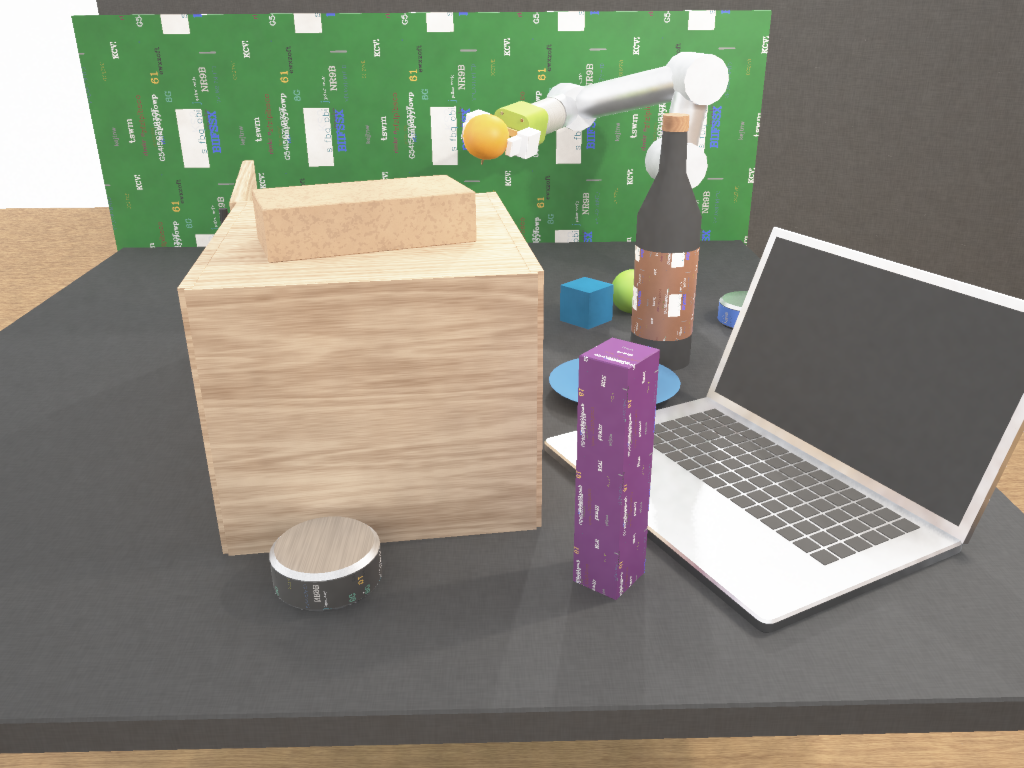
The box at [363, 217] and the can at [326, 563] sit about 0.276 meters from each other.
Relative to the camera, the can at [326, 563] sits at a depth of 0.649 meters.
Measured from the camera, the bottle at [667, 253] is 1.006 meters away.
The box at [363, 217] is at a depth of 0.699 meters.
